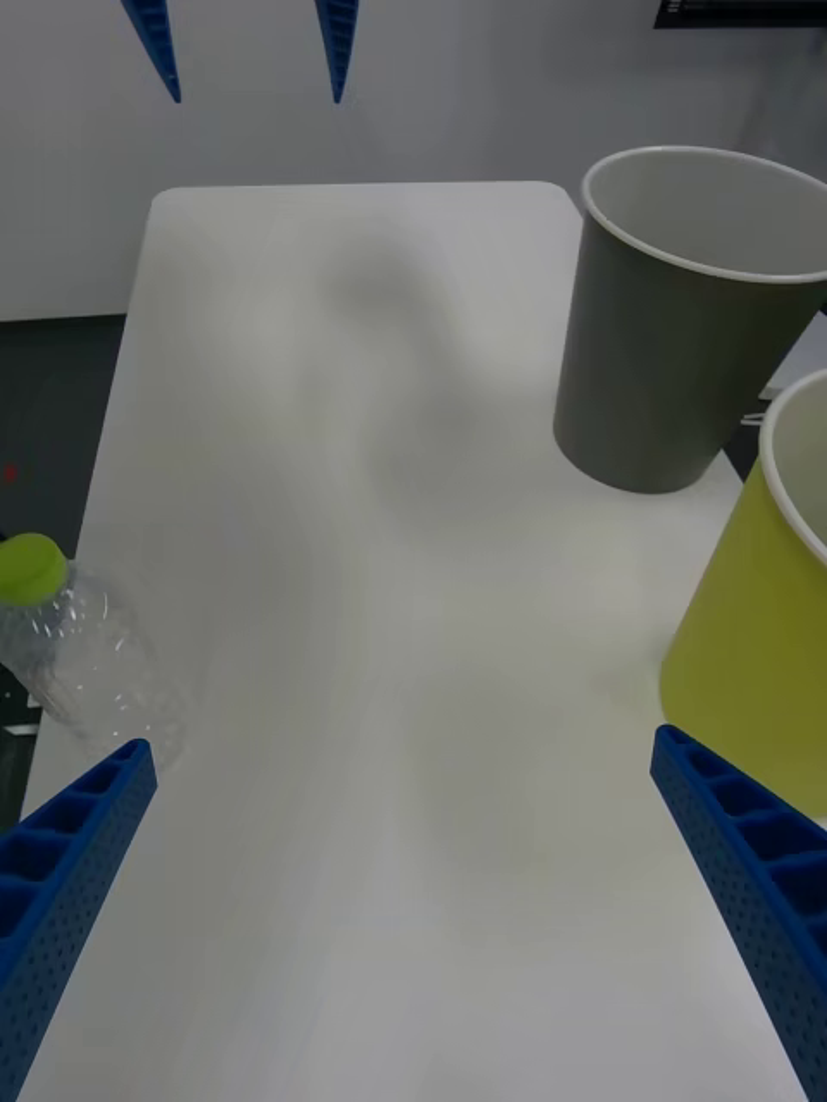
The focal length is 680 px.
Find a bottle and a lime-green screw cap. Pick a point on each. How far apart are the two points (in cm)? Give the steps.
Bottle: at (76, 644), depth ~ 32.4 cm
Lime-green screw cap: at (30, 569), depth ~ 29.6 cm
Offset in the image plane ~ 3.8 cm
Depth offset = 32.4 - 29.6 = 2.8 cm
Total distance = sqrt(offset in the image plane**2 + depth offset**2) = sqrt(3.8**2 + 2.8**2) = 4.7 cm
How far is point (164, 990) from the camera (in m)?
0.369
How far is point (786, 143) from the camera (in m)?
1.915
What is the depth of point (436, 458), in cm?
64.5
